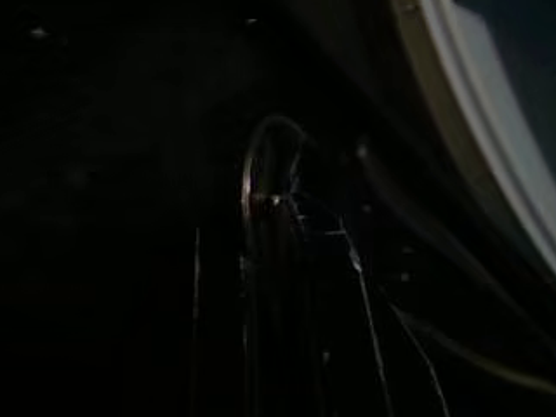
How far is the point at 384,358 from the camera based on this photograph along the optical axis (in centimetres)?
7.7

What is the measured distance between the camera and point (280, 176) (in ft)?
0.341

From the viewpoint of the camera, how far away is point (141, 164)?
0.561 feet

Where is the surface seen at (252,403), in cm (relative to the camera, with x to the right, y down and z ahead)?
(-0.3, 1.9, 7.2)

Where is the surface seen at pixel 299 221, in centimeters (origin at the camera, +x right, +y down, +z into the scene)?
(0.3, 0.1, 9.5)

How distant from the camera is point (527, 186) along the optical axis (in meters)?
0.279

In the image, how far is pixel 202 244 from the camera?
0.082m

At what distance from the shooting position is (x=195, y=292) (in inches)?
3.00

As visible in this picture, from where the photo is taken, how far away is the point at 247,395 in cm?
6.8

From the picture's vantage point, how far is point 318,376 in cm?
7.4

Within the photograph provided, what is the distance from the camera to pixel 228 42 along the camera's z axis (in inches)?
8.53

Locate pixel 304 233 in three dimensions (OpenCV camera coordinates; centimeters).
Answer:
(0.3, 0.3, 8.9)
